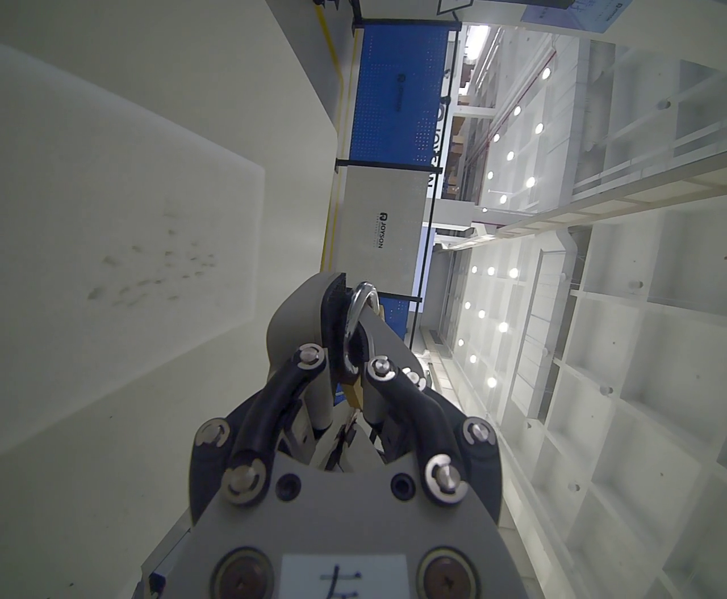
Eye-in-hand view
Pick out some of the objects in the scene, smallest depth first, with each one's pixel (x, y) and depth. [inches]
1. blue perforated panel: [398, 91]; 102.8 in
2. white partition panel: [383, 213]; 110.3 in
3. blue perforated panel: [396, 311]; 121.2 in

